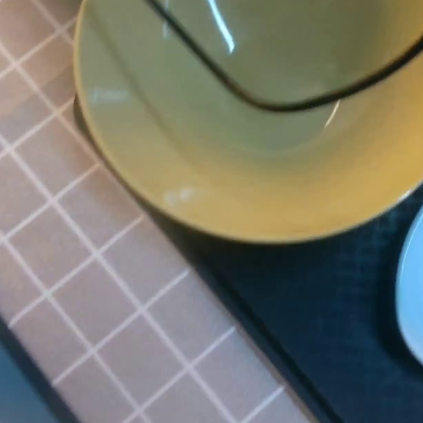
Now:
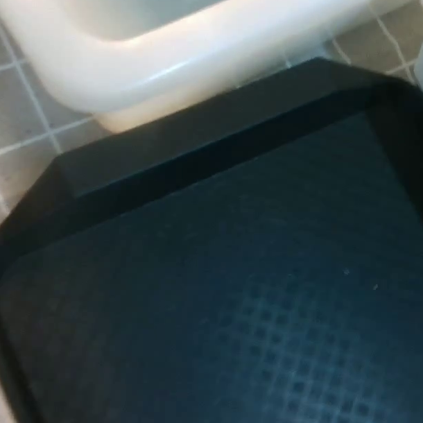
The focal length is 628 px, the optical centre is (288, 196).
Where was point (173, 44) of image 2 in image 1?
out of view
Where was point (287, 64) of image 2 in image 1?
out of view
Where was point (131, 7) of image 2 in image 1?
out of view
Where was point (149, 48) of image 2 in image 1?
out of view
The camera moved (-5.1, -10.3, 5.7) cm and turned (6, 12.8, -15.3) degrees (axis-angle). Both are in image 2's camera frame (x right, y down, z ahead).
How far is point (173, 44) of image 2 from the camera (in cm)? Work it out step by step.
In image 1: out of view, so can't triangulate
Depth by eye ≈ 24.8 cm
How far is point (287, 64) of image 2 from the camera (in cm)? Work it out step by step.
In image 1: out of view, so can't triangulate
Depth by eye ≈ 39.5 cm
